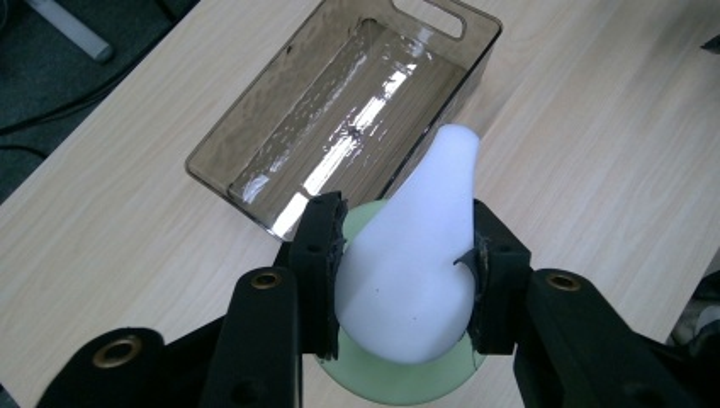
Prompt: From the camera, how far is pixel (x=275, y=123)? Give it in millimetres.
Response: 389 mm

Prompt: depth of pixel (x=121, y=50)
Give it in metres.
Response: 1.251 m

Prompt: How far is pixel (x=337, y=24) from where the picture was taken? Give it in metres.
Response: 0.383 m

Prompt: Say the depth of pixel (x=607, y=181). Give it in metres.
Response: 0.346 m

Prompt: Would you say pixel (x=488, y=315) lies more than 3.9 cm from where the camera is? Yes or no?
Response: yes

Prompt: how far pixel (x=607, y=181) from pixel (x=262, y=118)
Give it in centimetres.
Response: 33.7 cm

